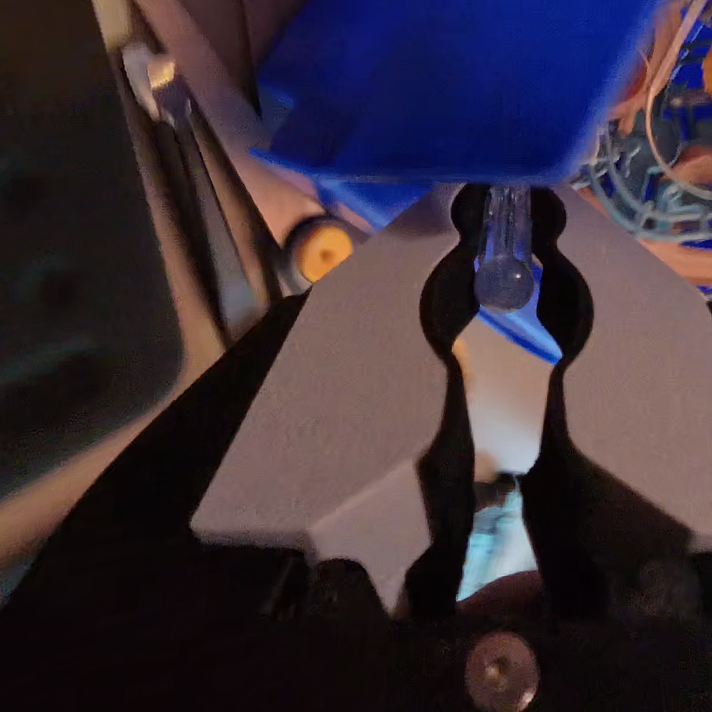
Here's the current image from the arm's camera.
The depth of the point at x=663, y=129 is 0.182 m.
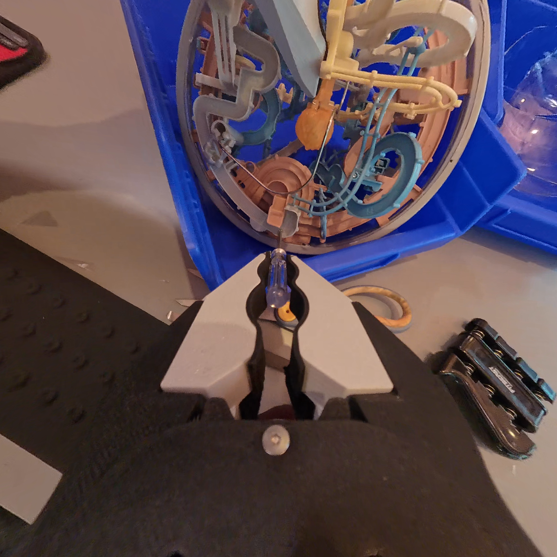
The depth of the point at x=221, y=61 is 0.143 m.
